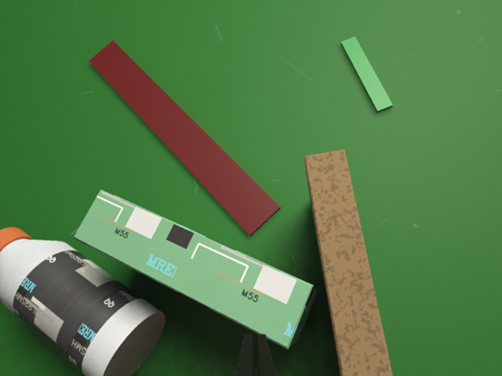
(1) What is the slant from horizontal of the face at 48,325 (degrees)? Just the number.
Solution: 24
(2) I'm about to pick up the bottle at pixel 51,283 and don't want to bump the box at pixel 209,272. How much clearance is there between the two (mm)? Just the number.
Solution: 16
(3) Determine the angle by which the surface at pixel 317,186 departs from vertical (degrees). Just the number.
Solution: 90
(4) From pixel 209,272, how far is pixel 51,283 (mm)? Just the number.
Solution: 107
